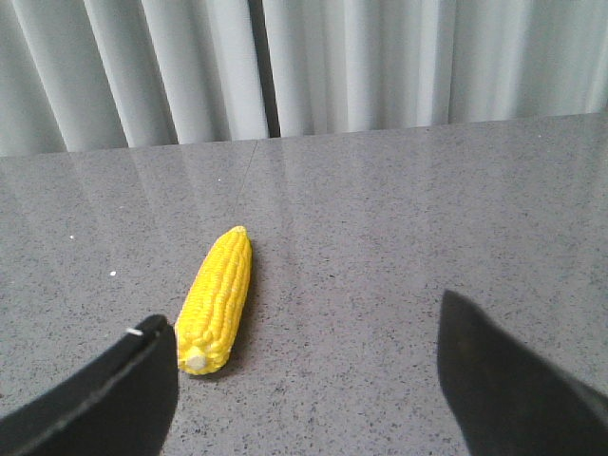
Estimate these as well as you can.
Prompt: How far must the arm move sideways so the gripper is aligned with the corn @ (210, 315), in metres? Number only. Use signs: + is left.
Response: 0.074

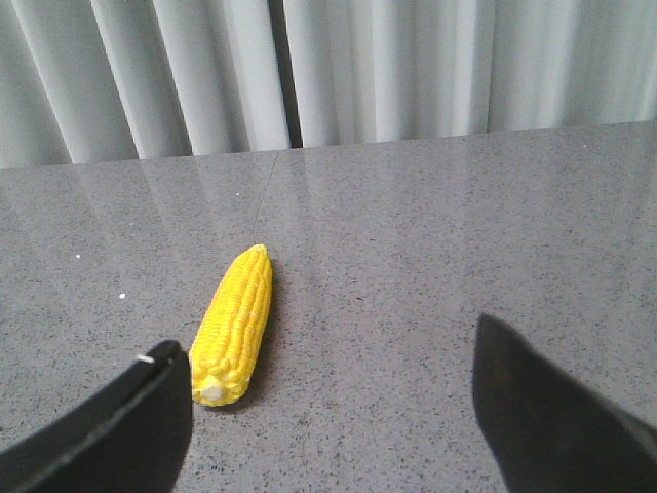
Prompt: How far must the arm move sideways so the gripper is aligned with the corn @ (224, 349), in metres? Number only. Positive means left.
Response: 0.074

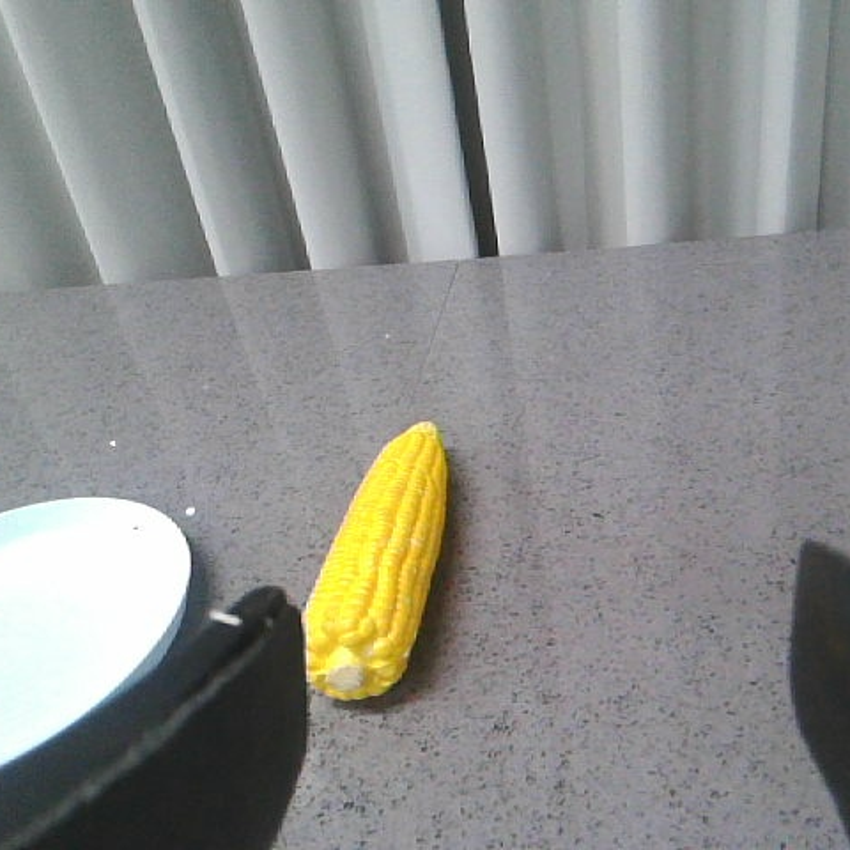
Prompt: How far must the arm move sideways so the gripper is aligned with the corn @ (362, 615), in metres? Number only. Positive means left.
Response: 0.074

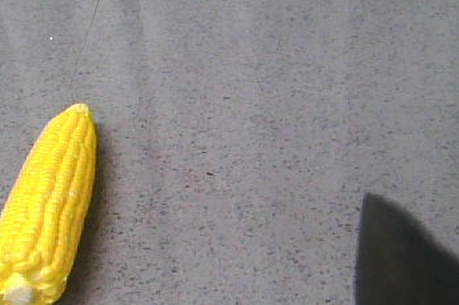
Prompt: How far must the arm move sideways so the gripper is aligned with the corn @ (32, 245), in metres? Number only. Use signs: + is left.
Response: 0.074

